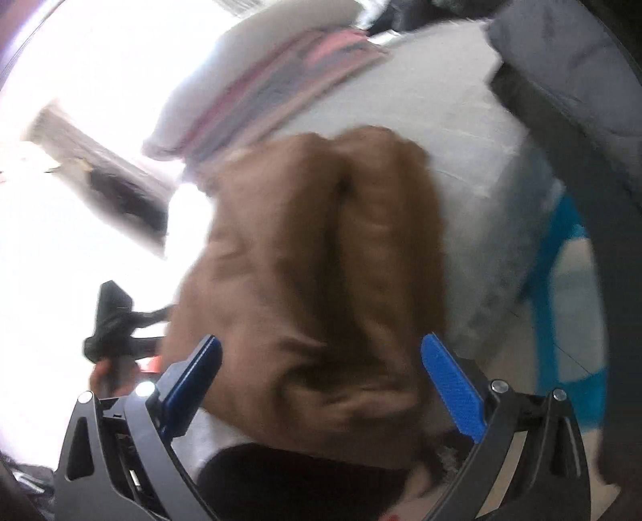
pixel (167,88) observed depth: 57cm
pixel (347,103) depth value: 54cm
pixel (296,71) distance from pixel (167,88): 48cm
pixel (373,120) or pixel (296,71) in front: Pixel (373,120)
